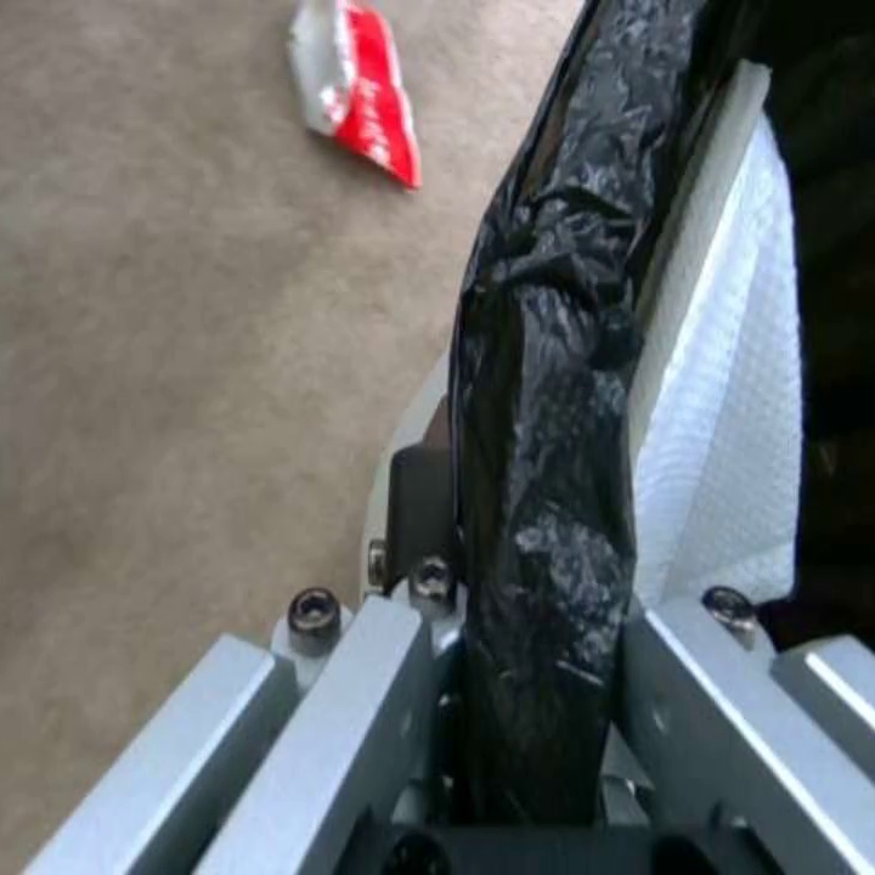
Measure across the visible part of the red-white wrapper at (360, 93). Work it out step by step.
Actual size: about 9.7 cm
Opposite edges: (303, 108), (403, 83)
Size in the image = sqrt((403 - 303)^2 + (108 - 83)^2) = 103 px
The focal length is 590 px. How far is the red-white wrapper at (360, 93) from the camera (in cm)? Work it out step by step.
Distance from the camera = focal length * actual size / size in the image = 590 * 9.7 / 103 = 55.6 cm
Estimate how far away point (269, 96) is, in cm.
55.3
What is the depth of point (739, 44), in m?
0.137
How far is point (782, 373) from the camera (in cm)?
15.0
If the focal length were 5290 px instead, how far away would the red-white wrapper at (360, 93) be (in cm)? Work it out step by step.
Distance from the camera = focal length * actual size / size in the image = 5290 * 9.7 / 103 = 498.2 cm
